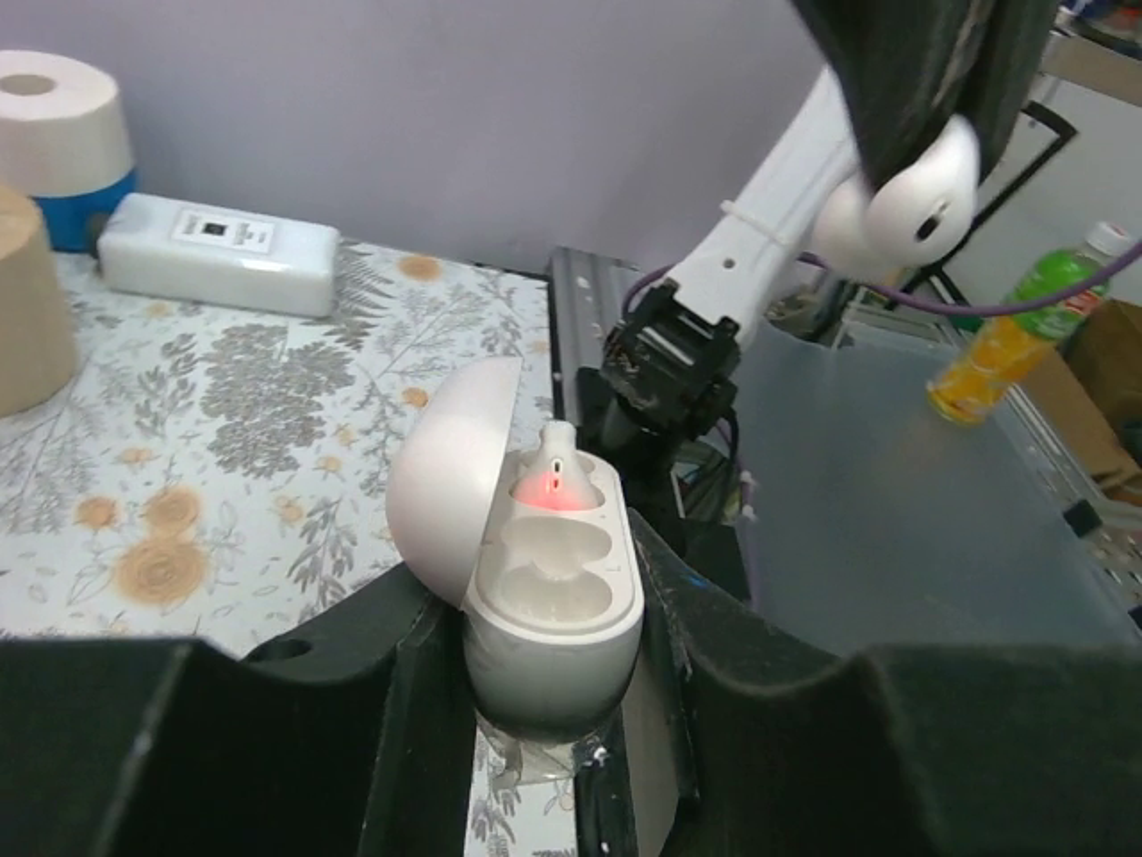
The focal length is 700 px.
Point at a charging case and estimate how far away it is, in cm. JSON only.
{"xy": [545, 584], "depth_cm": 8.9}
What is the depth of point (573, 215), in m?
0.712
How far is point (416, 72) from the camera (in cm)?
59.9
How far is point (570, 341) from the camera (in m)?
0.638
